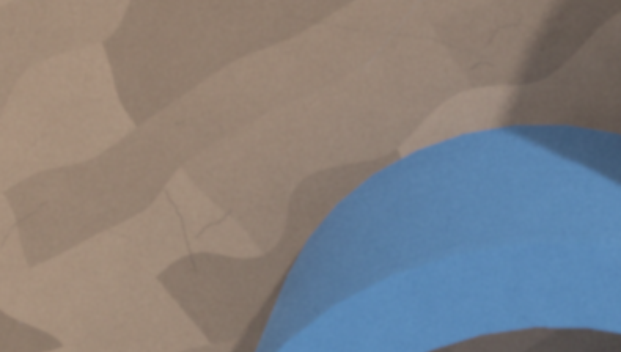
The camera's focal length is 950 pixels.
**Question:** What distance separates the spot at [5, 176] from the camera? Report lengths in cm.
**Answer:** About 17.6 cm.

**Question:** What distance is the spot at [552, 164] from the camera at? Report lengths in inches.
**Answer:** Looks like 5.4 in.

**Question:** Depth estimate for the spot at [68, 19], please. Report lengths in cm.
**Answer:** It's about 16.4 cm away.

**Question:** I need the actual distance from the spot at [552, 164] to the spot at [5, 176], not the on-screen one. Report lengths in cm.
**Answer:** They're about 9.7 cm apart.

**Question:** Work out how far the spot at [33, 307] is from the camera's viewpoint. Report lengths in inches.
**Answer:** About 7.3 in from the camera.

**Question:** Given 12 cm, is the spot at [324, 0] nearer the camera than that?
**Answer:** no

